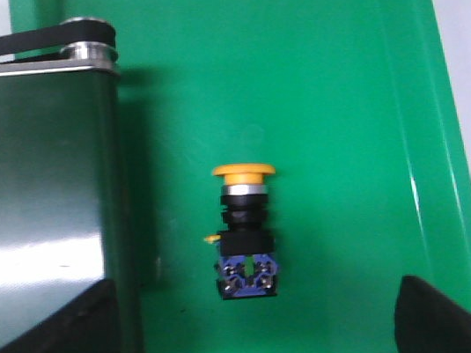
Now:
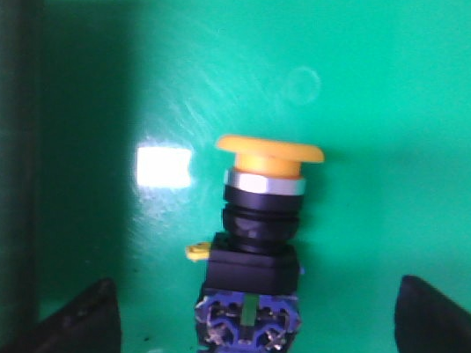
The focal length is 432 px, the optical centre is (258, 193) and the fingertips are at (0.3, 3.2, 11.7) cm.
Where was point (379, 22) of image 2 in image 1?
[292, 93]
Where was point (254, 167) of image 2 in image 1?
[237, 181]
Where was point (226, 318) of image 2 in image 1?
[236, 273]
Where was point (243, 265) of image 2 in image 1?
[241, 238]
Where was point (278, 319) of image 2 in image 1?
[266, 268]
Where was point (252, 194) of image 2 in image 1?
[239, 196]
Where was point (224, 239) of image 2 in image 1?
[225, 230]
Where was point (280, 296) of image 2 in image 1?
[265, 253]
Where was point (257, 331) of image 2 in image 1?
[255, 277]
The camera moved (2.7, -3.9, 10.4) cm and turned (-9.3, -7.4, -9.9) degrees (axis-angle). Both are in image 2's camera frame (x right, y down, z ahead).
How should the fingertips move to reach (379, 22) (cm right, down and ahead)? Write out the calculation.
In image 1: (292, 93)
Lens distortion: small
Corrected for the turn = (292, 93) rotated by (9.3, 7.4, 9.9) degrees = (377, 26)
Disparity in y = 26 − 22 = 4 px, too small to triangulate
Depth by eye ≈ 18.1 cm
Right of the camera = (x − centre x) × depth ÷ focal length = (379 − 258) × 18.1 ÷ 432 = 5.1 cm
Down from the camera = (y − centre y) × depth ÷ focal length = (22 − 193) × 18.1 ÷ 432 = -7.2 cm
Offset = (right, down, depth) − fingertips = (5.1, -7.2, 18.1) − (0.3, 3.2, 11.7) = (4.8, -10.4, 6.4) cm
Between the fingers? no
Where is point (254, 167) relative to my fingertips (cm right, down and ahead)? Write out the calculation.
In image 1: (237, 181)
Lens distortion: small
Corrected for the turn = (237, 181) rotated by (9.3, 7.4, 9.9) degrees = (301, 111)
Disparity in y = 111 − 167 = -56 px
Pixels from centre = 111 − 193 = -82 px
Depth = (focal length × move down − pixels from centre × move ahead) ÷ disparity = (432 × (-3.9) − (-82) × 10.4) ÷ (-56) = (-1684.8 − (-852.8)) ÷ (-56) = -832 ÷ (-56) = 14.9 cm
Right of the camera = (x − centre x) × depth ÷ focal length = (254 − 258) × 14.9 ÷ 432 = -0.1 cm
Down from the camera = (y − centre y) × depth ÷ focal length = (167 − 193) × 14.9 ÷ 432 = -0.9 cm
Offset = (right, down, depth) − fingertips = (-0.1, -0.9, 14.9) − (0.3, 3.2, 11.7) = (-0.4, -4.1, 3.2) cm
Between the fingers? no
